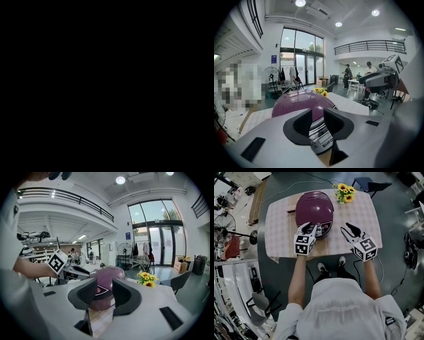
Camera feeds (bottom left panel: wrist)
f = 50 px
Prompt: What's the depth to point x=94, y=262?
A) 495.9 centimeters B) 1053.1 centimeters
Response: A) 495.9 centimeters

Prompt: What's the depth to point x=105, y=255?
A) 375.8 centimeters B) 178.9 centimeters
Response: A) 375.8 centimeters

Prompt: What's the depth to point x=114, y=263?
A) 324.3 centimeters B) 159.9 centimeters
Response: A) 324.3 centimeters

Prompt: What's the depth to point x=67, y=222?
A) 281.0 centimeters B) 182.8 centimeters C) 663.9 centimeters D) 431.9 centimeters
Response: B) 182.8 centimeters

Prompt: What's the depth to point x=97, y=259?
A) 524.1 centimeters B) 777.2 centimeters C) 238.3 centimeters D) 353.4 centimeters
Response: A) 524.1 centimeters

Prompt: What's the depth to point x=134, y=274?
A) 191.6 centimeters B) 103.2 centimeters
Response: A) 191.6 centimeters

